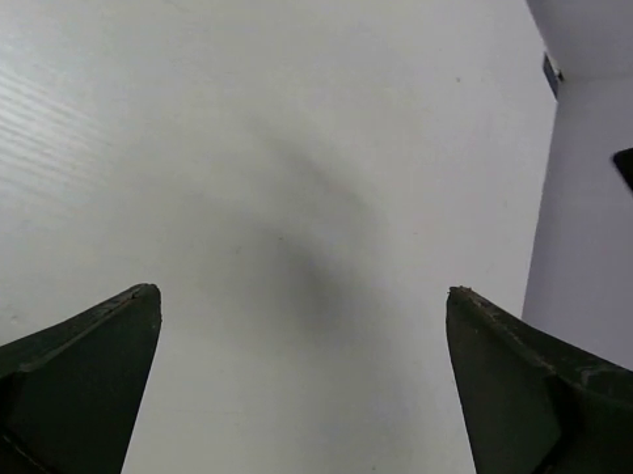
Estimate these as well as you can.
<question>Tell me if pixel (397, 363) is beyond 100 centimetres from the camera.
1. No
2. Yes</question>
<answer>1. No</answer>
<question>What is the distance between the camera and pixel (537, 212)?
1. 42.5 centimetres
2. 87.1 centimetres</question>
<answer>2. 87.1 centimetres</answer>
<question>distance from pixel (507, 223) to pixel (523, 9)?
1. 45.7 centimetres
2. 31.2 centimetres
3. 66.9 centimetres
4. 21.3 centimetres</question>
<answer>2. 31.2 centimetres</answer>
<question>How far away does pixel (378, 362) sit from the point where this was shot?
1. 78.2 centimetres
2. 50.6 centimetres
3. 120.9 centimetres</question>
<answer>2. 50.6 centimetres</answer>
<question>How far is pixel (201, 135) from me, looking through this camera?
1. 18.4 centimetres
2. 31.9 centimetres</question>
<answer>2. 31.9 centimetres</answer>
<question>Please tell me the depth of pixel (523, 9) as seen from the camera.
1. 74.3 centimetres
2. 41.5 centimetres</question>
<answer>1. 74.3 centimetres</answer>
